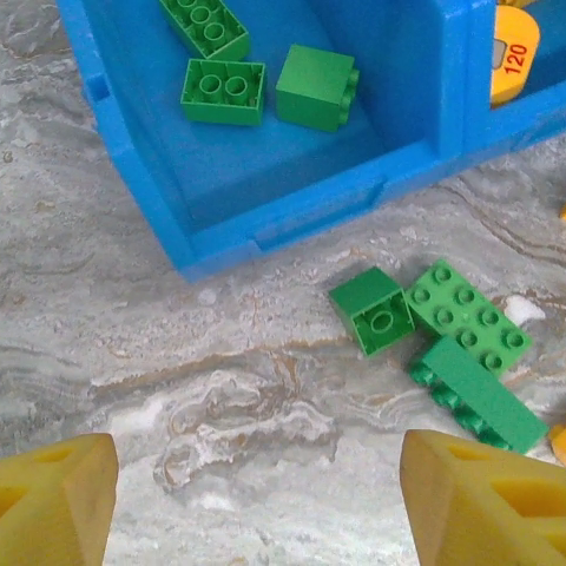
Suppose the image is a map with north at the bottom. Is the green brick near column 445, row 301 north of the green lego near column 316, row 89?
Yes
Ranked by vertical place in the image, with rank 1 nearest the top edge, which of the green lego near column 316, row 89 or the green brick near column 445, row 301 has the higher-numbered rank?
The green brick
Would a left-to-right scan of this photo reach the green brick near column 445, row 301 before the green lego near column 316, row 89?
No
